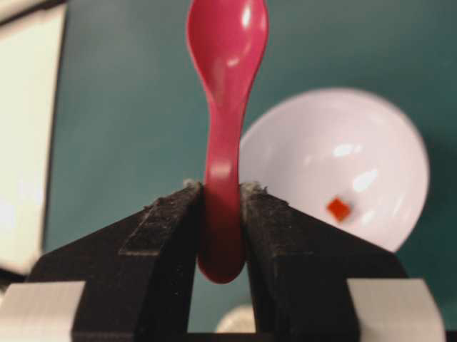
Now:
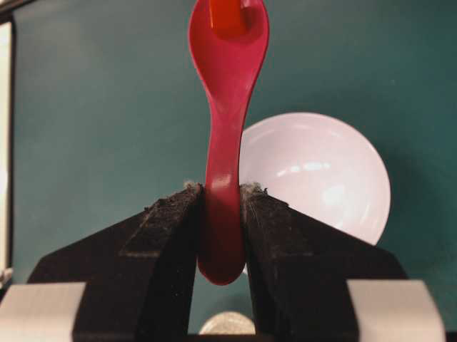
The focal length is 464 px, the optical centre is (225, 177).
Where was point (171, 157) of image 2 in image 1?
[200, 144]
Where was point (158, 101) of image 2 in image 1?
[192, 89]
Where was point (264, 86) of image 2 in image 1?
[299, 72]
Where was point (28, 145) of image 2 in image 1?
[67, 133]
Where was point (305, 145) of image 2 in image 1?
[335, 130]
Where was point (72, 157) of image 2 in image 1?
[106, 144]
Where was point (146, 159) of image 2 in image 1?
[176, 146]
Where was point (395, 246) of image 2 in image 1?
[433, 242]
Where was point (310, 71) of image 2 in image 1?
[349, 55]
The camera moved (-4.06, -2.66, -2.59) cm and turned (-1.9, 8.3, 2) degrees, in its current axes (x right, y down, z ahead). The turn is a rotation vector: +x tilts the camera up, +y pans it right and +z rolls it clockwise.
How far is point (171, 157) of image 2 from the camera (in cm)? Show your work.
Match in image 1: (200, 144)
Lens distortion: small
Without the rotation = (200, 144) rotated by (1.9, -8.3, -2) degrees = (130, 130)
Shift in x = 130 - 171 = -41 px
Pixels from centre = 130 - 225 = -95 px
Depth = (focal length × move right - pixels from centre × move ahead) / shift = (464 × (-4.06) - (-95) × (-2.59)) / (-41) = (-1883.84 - 246.05) / (-41) = -2129.89 / (-41) = 51.9 cm
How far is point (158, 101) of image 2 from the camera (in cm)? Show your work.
Match in image 1: (192, 89)
Lens distortion: small
Without the rotation = (192, 89) rotated by (1.9, -8.3, -2) degrees = (119, 73)
Shift in x = 119 - 158 = -39 px
Pixels from centre = 119 - 225 = -106 px
Depth = (focal length × move right - pixels from centre × move ahead) / shift = (464 × (-4.06) - (-106) × (-2.59)) / (-39) = (-1883.84 - 274.54) / (-39) = -2158.38 / (-39) = 55.3 cm
